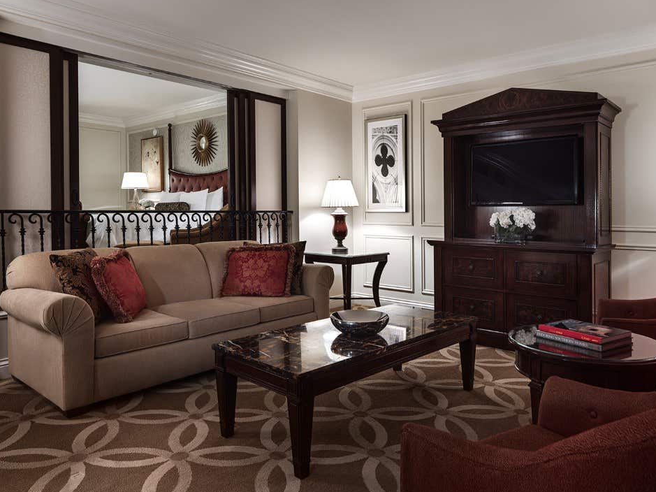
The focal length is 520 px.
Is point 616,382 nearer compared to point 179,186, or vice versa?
point 616,382

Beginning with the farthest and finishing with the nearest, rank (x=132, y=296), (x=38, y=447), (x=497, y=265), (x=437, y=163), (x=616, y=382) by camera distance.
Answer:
(x=437, y=163), (x=497, y=265), (x=132, y=296), (x=38, y=447), (x=616, y=382)

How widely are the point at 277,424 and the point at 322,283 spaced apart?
1534 mm

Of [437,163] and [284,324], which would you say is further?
[437,163]

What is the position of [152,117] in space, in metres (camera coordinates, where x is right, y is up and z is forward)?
(-1.42, 1.04, 4.30)

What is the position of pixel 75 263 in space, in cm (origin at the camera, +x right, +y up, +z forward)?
(-138, -9, 293)

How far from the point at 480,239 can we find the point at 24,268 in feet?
10.9

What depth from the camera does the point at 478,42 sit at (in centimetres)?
412

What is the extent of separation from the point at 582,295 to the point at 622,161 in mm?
1200

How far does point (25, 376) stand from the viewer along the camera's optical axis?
116 inches

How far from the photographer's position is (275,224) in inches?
202

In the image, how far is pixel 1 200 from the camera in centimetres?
336

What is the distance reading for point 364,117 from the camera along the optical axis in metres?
5.63

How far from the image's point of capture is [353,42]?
4.14 meters

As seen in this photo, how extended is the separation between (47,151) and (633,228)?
13.9 feet

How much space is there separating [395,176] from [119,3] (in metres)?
2.96

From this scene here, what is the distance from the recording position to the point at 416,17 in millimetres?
3615

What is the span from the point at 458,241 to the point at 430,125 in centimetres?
145

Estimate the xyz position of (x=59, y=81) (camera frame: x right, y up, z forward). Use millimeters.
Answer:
(-1812, 1112, 3612)

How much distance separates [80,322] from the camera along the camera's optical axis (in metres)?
2.60

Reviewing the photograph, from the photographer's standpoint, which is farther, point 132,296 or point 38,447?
point 132,296

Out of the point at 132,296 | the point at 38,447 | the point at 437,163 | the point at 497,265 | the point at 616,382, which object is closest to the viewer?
the point at 616,382

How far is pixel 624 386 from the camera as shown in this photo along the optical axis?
1756mm
